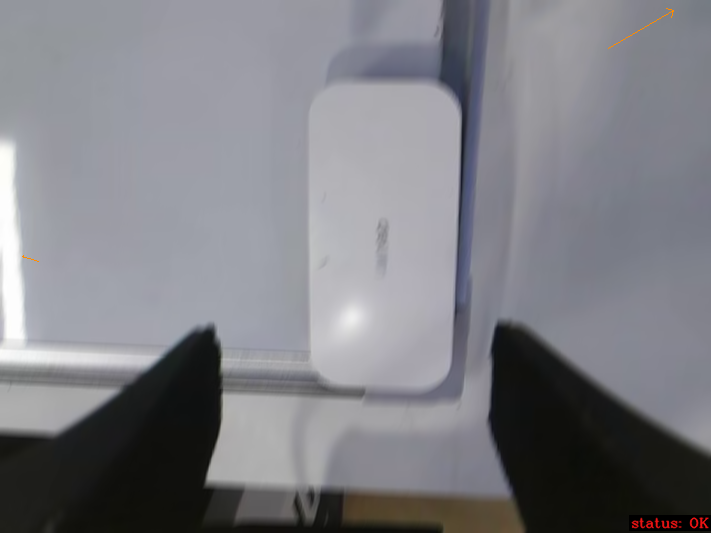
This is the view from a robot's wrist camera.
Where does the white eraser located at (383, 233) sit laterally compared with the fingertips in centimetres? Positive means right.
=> +1.5
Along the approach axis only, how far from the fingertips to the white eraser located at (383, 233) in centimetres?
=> 10.4
